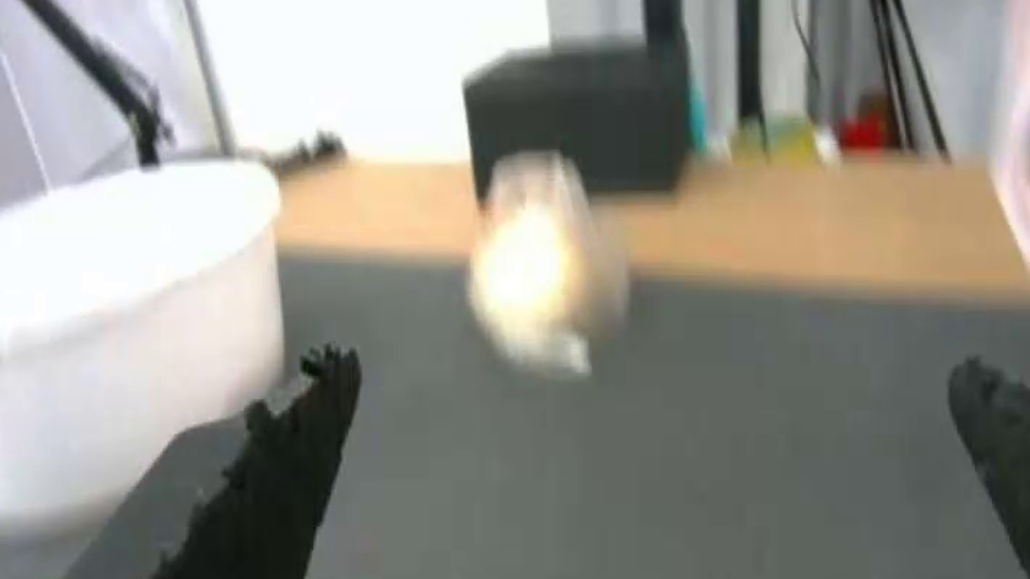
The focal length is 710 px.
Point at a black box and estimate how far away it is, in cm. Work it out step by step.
Position in the image: (604, 105)
Edges: (469, 127), (688, 113)
Span in the image = √((688 - 469)² + (127 - 113)²) = 219 px
Actual span ≈ 20.8 cm
Depth = focal length · actual span / span in the image = 710 · 20.8 / 219 = 67.4 cm
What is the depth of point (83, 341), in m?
0.334
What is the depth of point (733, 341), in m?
0.451
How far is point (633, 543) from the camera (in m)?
0.328
